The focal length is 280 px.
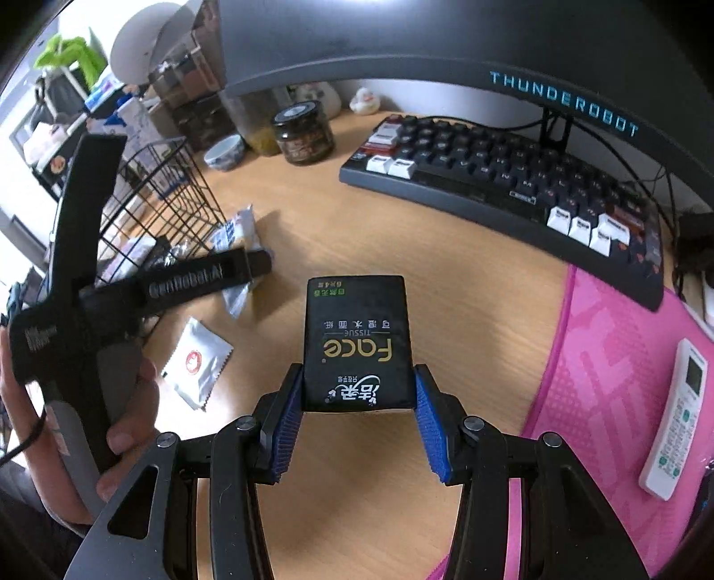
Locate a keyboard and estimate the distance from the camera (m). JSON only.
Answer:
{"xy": [504, 179], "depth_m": 0.180}

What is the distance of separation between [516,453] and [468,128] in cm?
27.5

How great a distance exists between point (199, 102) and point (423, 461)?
0.544 metres

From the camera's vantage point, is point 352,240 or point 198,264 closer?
point 198,264

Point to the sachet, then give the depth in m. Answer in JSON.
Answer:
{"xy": [197, 362], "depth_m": 0.194}

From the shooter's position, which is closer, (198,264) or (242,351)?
(198,264)

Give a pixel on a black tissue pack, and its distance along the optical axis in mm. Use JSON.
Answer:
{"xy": [357, 344], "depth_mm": 113}

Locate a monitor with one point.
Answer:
(446,45)

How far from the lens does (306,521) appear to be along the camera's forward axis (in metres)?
0.127

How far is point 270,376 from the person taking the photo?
18.0 cm

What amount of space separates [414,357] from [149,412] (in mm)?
159

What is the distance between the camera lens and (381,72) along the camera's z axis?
0.382 ft

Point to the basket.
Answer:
(152, 201)

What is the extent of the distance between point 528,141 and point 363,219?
18.1 centimetres

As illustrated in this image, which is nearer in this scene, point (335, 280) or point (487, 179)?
point (335, 280)

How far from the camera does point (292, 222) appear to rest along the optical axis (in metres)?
0.251

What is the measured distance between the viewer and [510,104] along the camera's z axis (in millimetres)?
213

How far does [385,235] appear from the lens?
21.6cm

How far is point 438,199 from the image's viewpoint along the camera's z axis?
0.677ft

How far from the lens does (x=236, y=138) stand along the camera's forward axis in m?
0.341

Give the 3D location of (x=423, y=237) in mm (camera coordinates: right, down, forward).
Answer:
(52, -49, 207)

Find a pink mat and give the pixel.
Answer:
(616, 370)

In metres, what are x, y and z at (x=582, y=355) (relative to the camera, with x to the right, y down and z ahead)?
(0.145, 0.036, 0.130)
